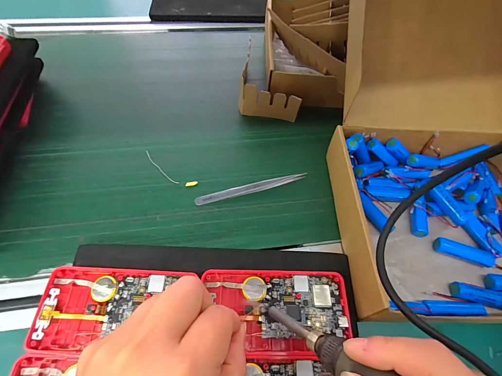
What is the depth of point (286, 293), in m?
0.217
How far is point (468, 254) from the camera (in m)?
0.257
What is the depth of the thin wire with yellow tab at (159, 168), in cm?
31.3
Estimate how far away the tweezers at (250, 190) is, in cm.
30.3
